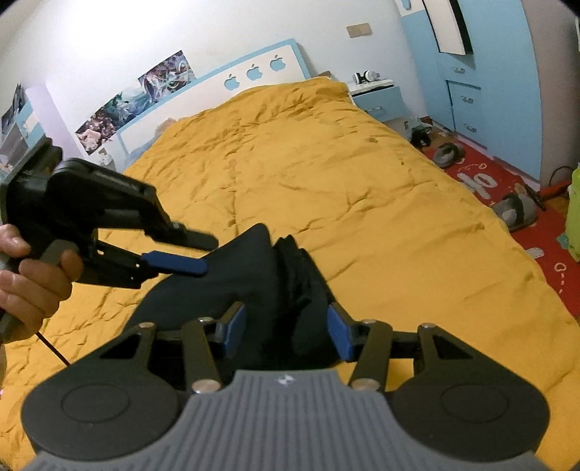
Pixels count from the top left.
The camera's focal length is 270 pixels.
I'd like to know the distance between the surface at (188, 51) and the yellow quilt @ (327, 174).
70.7 inches

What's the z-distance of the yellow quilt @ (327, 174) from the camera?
Roughly 18.2 inches from the viewpoint.

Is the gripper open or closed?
The gripper is open.

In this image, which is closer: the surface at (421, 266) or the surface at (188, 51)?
It's the surface at (421, 266).

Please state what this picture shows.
The picture shows a gripper positioned over a bed on which a dark, crumpled piece of fabric lies on a yellow cover.

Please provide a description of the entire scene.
A bedroom is shown with a bed under a wrinkled yellow cover, and a dark garment or cloth lies crumpled on it in front of a black gripper. A hand holding a black device is visible at the left edge. Behind the bed are a white headboard with blue trim, pale blue furniture, and a red patterned rug with footwear on it.

